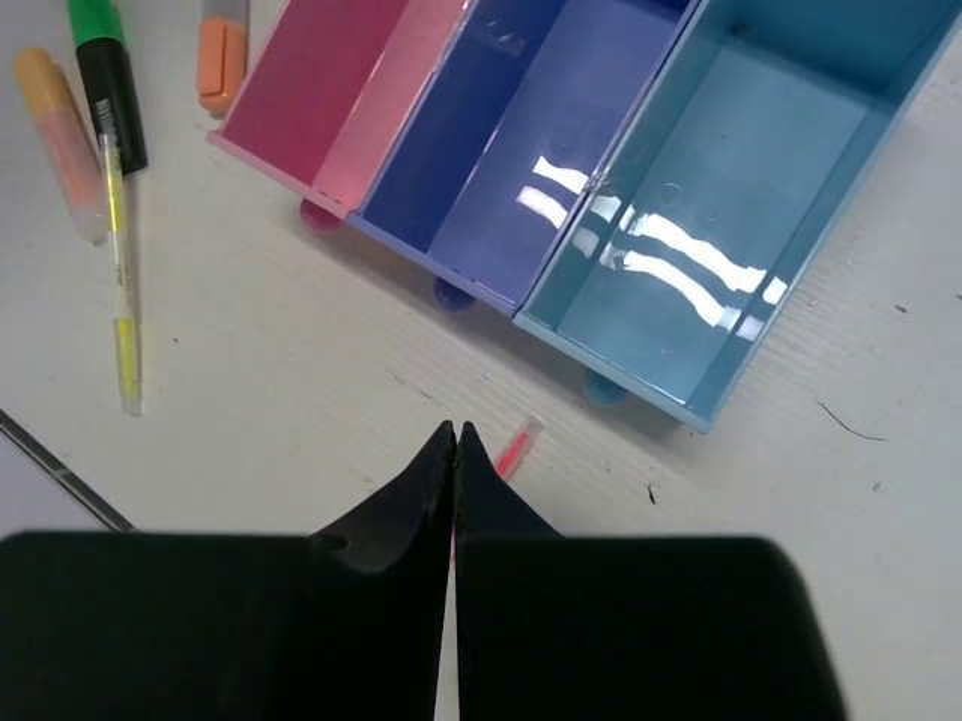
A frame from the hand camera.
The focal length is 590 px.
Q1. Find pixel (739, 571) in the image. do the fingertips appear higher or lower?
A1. higher

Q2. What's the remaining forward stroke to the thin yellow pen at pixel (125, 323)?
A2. about 14.4 centimetres

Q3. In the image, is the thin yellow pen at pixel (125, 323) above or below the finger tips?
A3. above

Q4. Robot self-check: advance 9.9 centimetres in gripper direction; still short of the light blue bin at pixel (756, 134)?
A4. yep

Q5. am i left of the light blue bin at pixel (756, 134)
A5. yep

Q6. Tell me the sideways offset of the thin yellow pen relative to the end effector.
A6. left 19.5 centimetres

